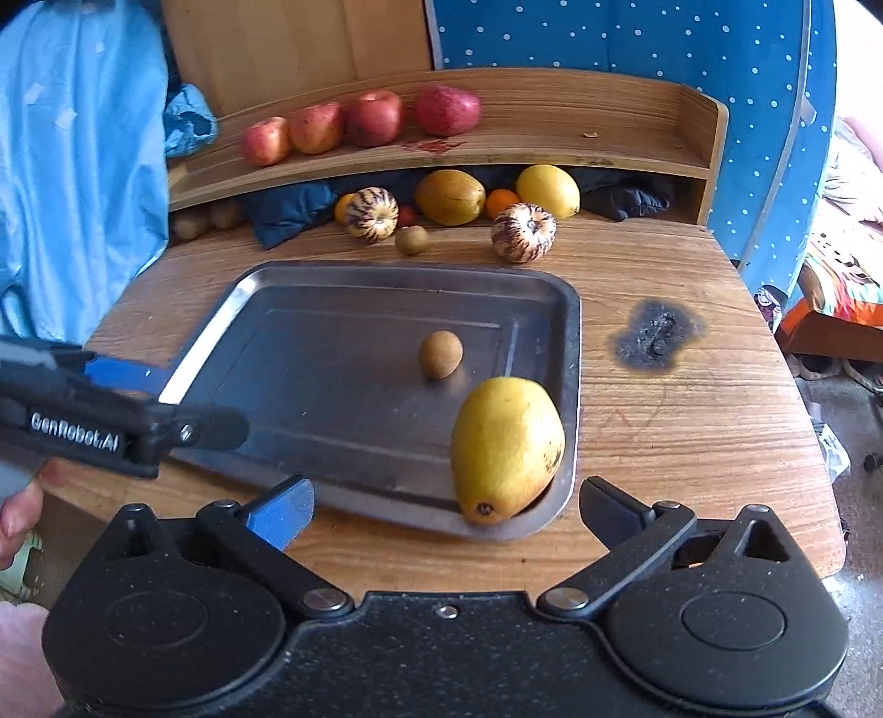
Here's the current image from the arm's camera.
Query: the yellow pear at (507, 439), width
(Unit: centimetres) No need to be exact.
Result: My estimate is 5 cm.
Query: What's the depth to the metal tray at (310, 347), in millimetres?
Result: Close to 299 mm.
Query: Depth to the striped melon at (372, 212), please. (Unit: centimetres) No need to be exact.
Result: That's 35 cm.
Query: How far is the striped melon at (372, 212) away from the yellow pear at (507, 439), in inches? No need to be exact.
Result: About 10 in apart.
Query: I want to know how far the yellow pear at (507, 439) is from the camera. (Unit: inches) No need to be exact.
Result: About 7 in from the camera.
